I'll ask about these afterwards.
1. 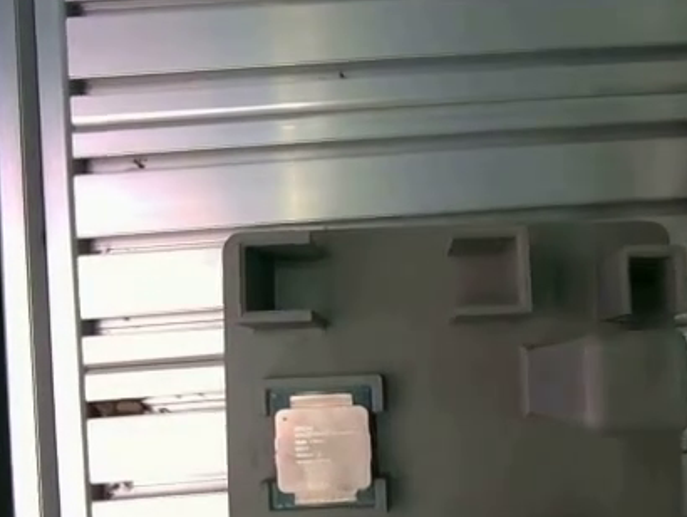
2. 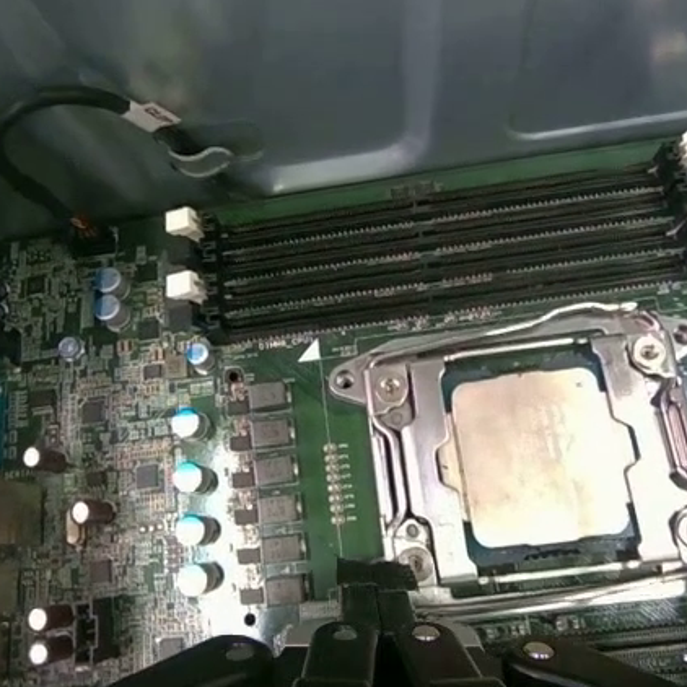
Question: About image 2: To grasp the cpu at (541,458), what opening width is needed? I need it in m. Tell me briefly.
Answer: I'd say 0.049 meters.

